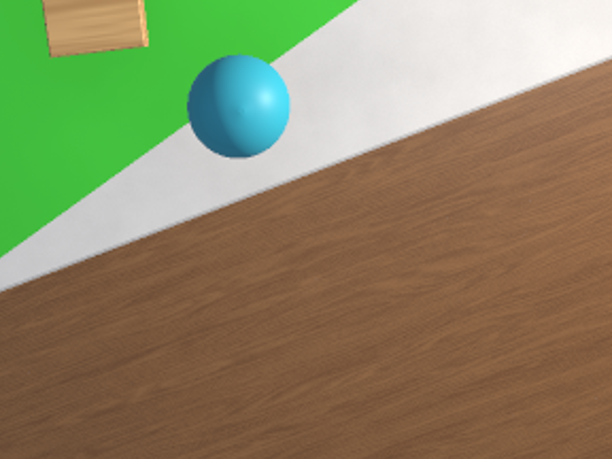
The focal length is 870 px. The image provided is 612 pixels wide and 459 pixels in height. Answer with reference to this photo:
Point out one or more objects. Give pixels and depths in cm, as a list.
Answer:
- cube (92, 3): 37.8 cm
- ball (239, 107): 39.1 cm

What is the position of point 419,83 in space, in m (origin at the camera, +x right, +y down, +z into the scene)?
(0.056, -0.073, 0.450)

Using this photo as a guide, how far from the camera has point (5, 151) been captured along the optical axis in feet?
1.405

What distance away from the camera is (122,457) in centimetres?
144.6

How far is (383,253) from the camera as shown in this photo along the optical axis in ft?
4.687

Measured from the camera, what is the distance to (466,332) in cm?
147.7

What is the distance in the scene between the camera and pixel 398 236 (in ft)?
4.678

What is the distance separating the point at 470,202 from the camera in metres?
1.430

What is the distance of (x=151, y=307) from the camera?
1396 mm

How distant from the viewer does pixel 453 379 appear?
149.2 centimetres
